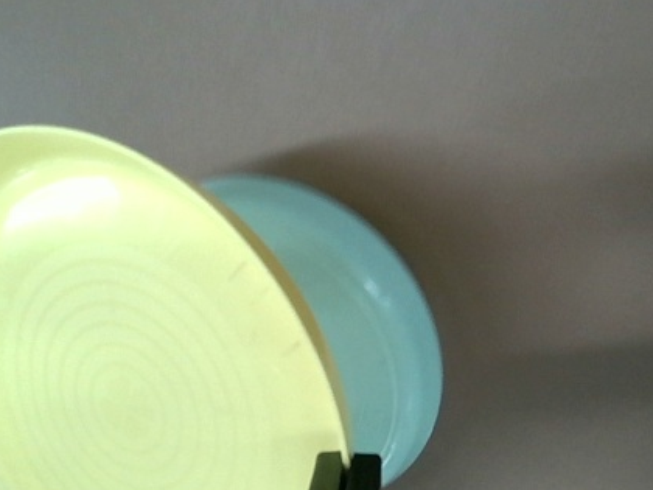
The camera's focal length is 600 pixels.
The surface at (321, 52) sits 25.2 cm from the camera.
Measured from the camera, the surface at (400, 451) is 27.7 cm away.
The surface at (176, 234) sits 17.3 cm from the camera.
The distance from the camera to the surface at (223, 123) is 28.1 cm.
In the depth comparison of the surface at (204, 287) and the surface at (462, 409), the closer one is the surface at (204, 287).
